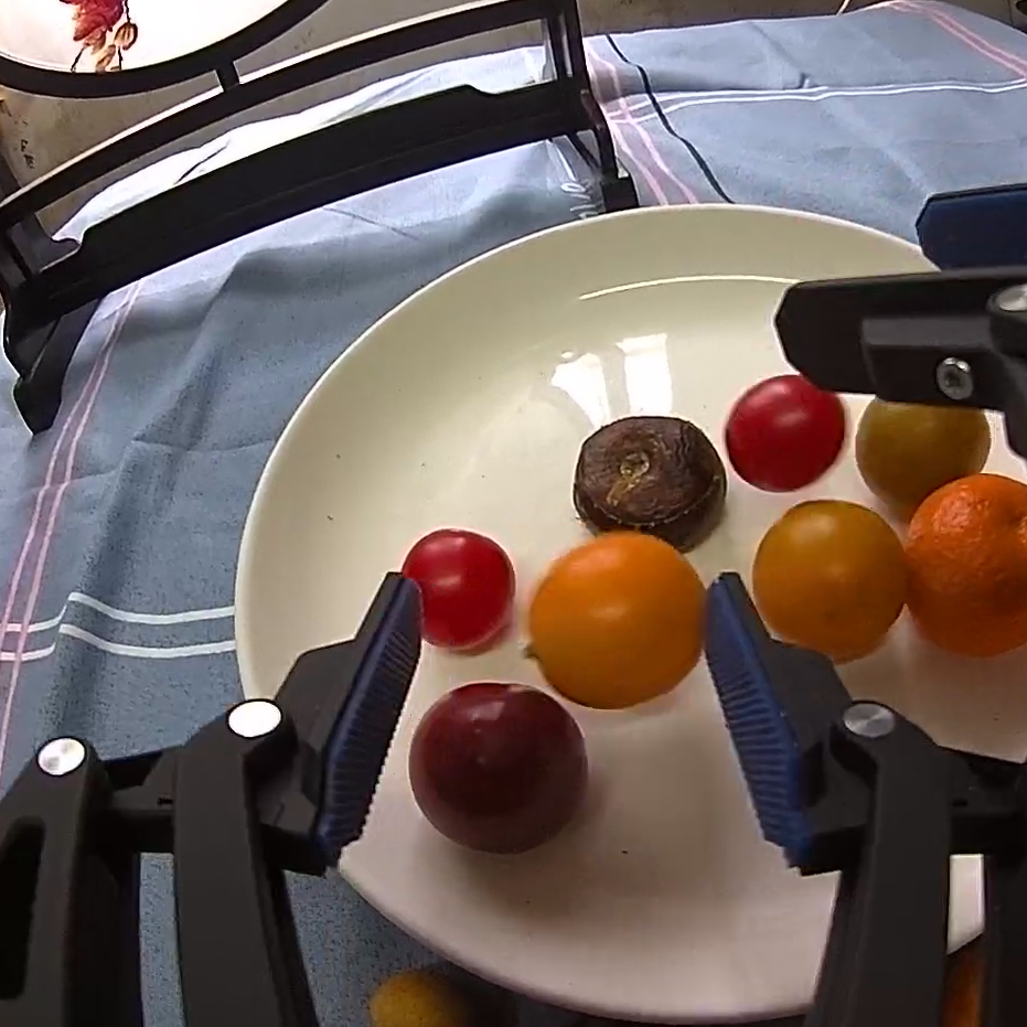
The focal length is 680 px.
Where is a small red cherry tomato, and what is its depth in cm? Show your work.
Pixel: (462, 575)
Edge pixels: (442, 529), (483, 643)
Apparent size = √((483 − 442)² + (643 − 529)²) = 121 px
Actual size ≈ 3.1 cm
Depth = focal length × actual size ÷ apparent size = 680 × 3.1 ÷ 121 = 17.4 cm
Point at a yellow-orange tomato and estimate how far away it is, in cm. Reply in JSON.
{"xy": [616, 614], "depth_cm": 13.1}
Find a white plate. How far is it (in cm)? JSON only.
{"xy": [457, 416], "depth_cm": 22.9}
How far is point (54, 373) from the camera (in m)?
0.316
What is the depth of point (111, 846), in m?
0.058
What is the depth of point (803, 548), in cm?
14.3
